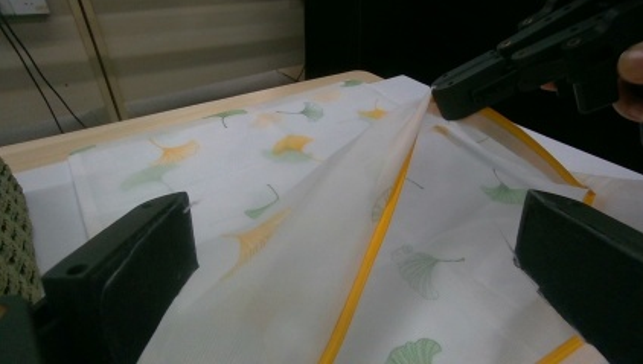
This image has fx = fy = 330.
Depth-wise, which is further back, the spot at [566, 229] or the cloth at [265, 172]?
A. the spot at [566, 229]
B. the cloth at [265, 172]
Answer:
B. the cloth at [265, 172]
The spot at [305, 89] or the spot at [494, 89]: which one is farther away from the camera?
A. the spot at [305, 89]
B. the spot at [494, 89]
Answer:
A. the spot at [305, 89]
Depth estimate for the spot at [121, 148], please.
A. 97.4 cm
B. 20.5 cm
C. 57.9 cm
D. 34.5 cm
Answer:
D. 34.5 cm
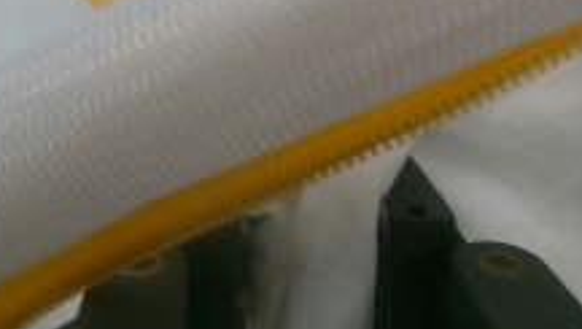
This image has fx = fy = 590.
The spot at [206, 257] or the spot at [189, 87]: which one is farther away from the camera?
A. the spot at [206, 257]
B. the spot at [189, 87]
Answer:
A. the spot at [206, 257]
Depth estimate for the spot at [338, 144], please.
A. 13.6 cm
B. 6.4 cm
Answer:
B. 6.4 cm
